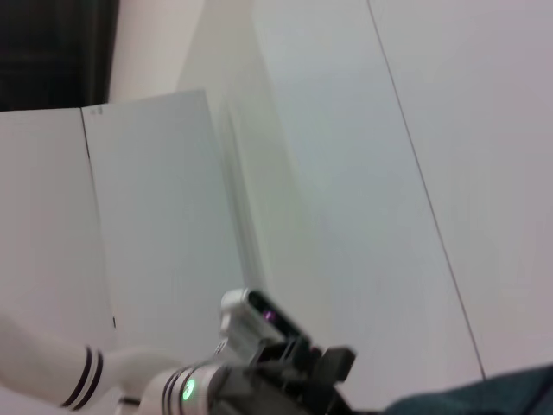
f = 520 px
Prompt: How far is the spot at pixel <422, 93> to the spot at pixel <80, 51>? Report lengths in centimeters.
Response: 372

Prompt: At what distance from the camera does the spot at pixel <276, 297> appear? Report lengths in centimeters.
Response: 128

Prompt: Could you check which is nearer to the camera, the spot at pixel <80, 51> or the spot at pixel <110, 105>?
Response: spot at pixel <110, 105>

Prompt: what is distance between the spot at pixel <110, 105> and the spot at pixel <276, 297>
Report lengths in centimeters.
Response: 79

Prompt: Depth check: which is nearer the camera, the spot at pixel <422, 93> or the spot at pixel <2, 191>?
Response: spot at pixel <422, 93>

